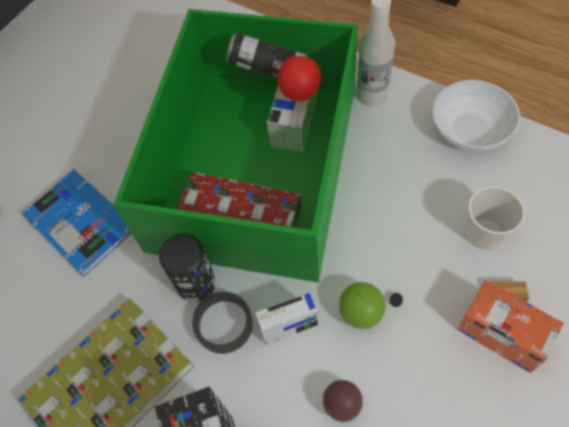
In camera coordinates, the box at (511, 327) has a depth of 858 mm.
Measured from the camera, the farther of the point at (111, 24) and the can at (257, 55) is the point at (111, 24).
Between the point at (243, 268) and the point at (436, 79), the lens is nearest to the point at (243, 268).
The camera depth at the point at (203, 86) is 1183 mm.
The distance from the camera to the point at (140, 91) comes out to 1195 mm.
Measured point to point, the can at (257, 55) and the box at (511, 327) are 583 mm apart.
